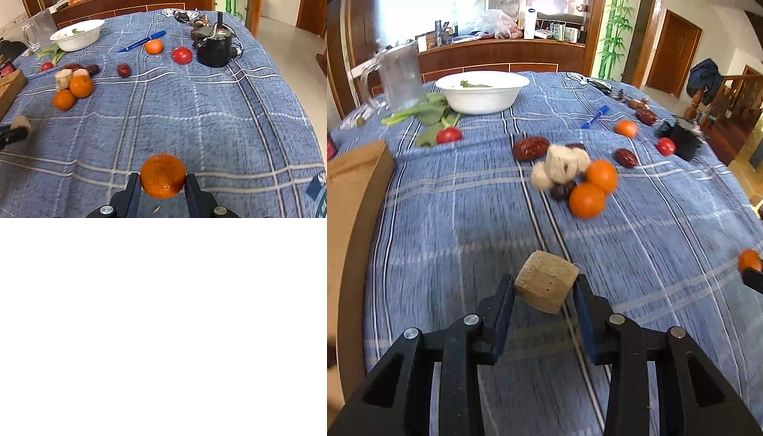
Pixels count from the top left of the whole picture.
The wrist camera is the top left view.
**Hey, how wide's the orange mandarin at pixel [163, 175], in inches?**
I'd say 1.2 inches.

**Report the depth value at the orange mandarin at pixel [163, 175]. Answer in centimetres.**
It's roughly 10.9 centimetres from the lens.

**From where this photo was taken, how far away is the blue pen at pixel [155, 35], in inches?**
Around 13.1 inches.

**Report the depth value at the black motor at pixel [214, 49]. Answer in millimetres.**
The black motor at pixel [214, 49] sits about 219 millimetres away.

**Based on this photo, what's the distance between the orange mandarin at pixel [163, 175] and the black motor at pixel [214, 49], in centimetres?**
Just about 20.2 centimetres.

